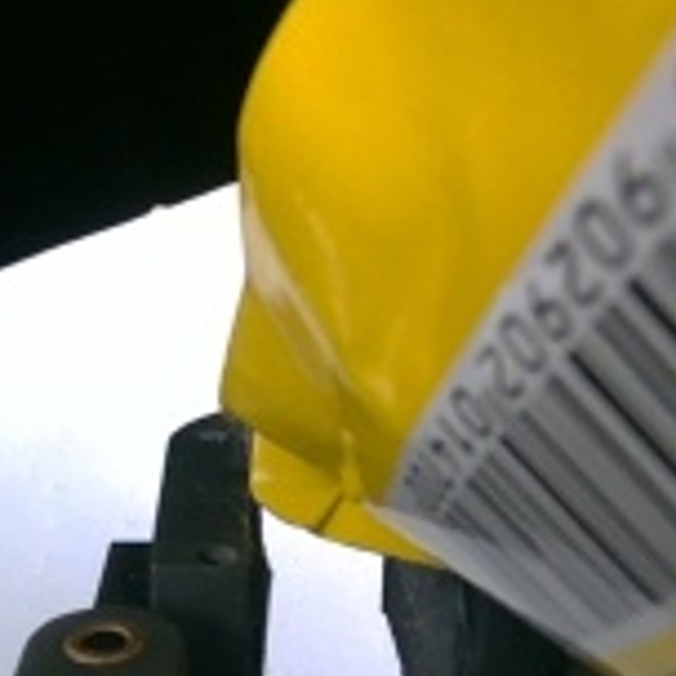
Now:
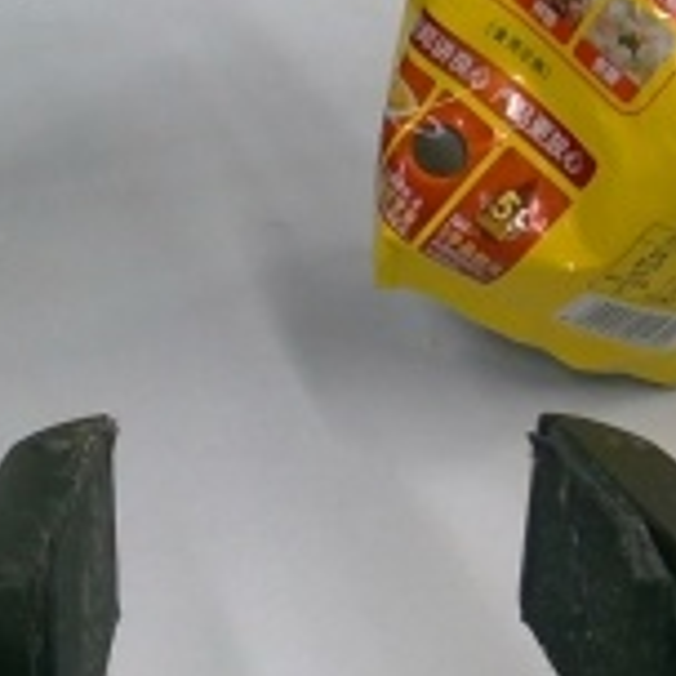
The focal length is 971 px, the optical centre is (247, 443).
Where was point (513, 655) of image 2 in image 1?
out of view
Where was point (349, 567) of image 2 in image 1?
out of view
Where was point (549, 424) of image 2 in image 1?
on the gripper
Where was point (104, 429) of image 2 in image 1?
on the gripper
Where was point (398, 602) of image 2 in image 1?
out of view
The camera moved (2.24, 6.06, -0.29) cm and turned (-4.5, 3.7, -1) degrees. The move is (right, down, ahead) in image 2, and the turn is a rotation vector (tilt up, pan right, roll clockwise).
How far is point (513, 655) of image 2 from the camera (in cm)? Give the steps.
Match in image 1: out of view, so can't triangulate
Depth ≈ 19.6 cm
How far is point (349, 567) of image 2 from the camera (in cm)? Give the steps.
Match in image 1: out of view, so can't triangulate
Depth ≈ 21.3 cm
